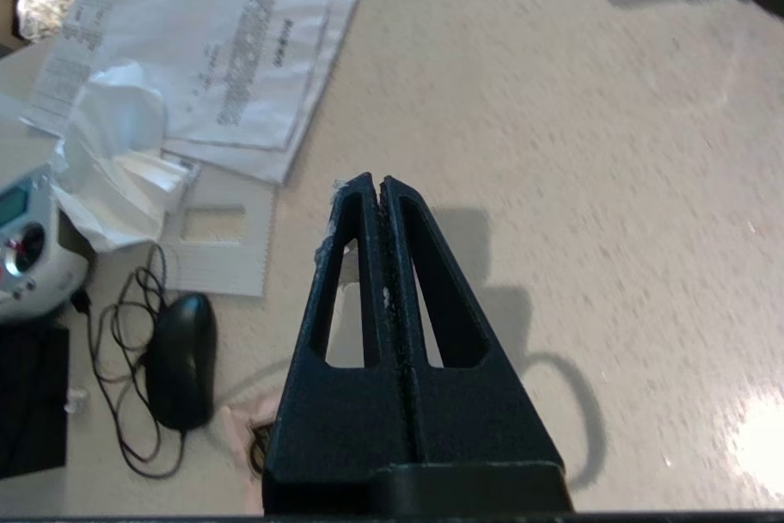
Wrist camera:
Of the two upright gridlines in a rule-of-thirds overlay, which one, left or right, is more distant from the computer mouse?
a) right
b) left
a
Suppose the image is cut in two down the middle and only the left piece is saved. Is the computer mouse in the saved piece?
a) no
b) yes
b
